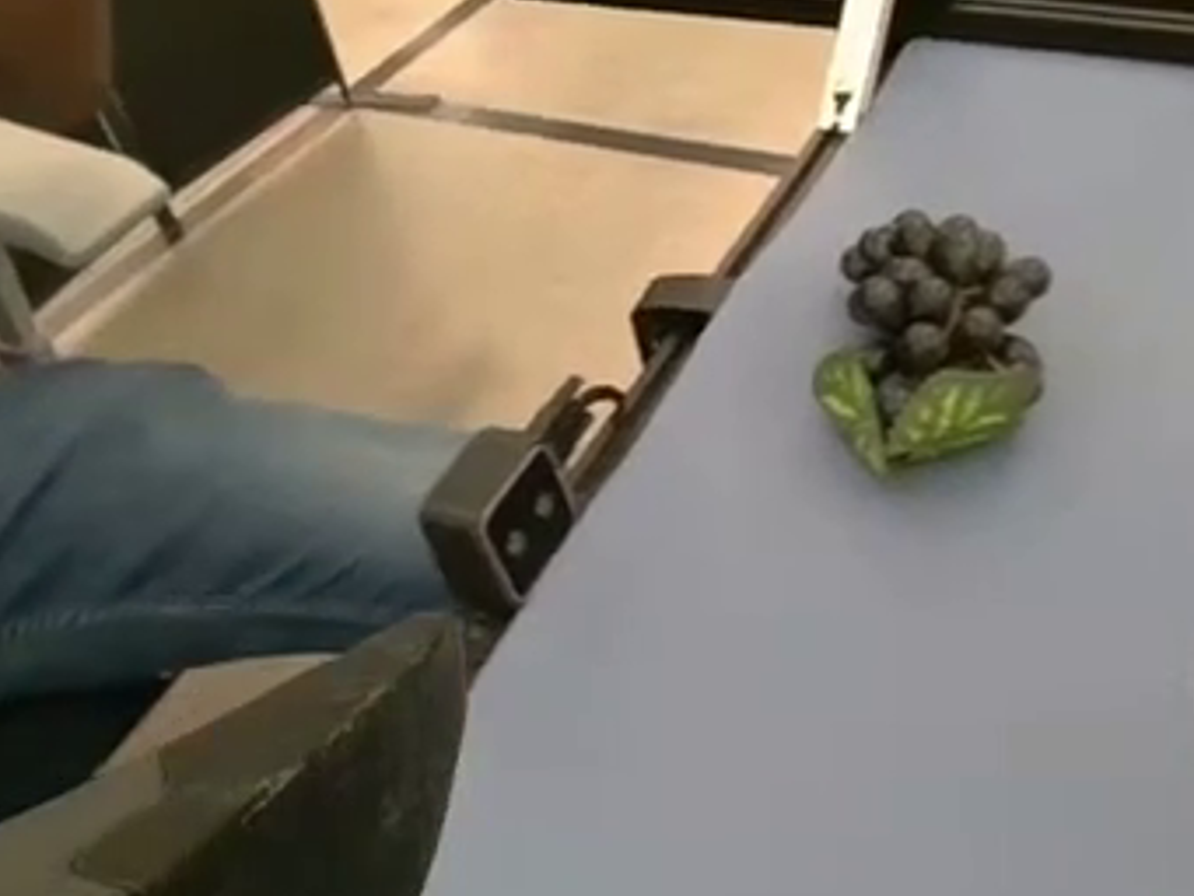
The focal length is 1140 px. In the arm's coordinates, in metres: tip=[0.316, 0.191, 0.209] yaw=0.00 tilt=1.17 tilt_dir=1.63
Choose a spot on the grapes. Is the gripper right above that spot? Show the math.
Grapes: at (929, 334)
Spot straight below the gripper: below the picture
Offset right in the picture ≈ 0.041 m
Offset up in the picture ≈ 0.250 m
Picture right, in the arm's axes = (cos(yaw), sin(yaw)) = (cos(0.00), sin(0.00)) = (1.000, 0.000)
Picture up, in the arm's axes = (-sin(yaw), cos(yaw)) = (0.000, 1.000)
Move = offset right × picture right + offset up × picture up = 0.041 × (1.000, 0.000) + 0.250 × (0.000, 1.000) = (0.041, 0.250) m
Goal = tip + move = (0.316, 0.191) + (0.041, 0.250) = (0.357, 0.441) m
Distance to move = √(0.041² + 0.250²) = 0.253 m
Lined up (within 0.02 m)? 0.253 ≥ 0.02, so no
